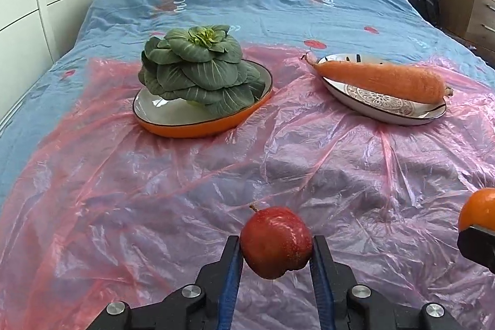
Check whether the small red fruit at (276, 241) measures more than 19 mm from side to side.
Options: No | Yes
=> Yes
Who's closer to the camera, the small red fruit at (276, 241) or the dish at (386, 108)?
Options: the small red fruit | the dish
=> the small red fruit
